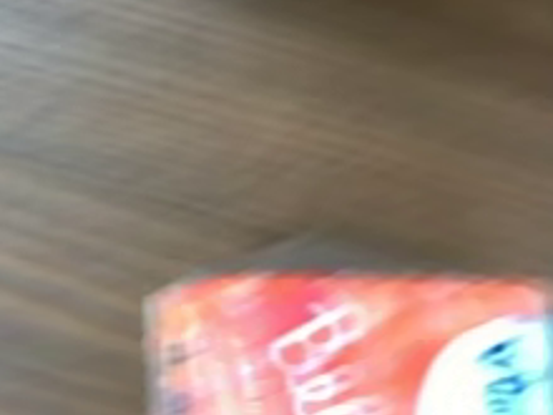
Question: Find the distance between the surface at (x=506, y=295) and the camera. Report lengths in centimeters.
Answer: 14.1 centimeters

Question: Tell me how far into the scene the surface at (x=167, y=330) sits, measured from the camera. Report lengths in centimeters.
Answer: 13.9 centimeters

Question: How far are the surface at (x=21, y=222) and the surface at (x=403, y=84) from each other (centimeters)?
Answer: 8.0 centimeters

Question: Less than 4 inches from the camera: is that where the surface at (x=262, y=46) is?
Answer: No

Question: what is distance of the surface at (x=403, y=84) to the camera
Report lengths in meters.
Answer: 0.165 meters

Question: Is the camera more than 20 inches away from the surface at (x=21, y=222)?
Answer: No

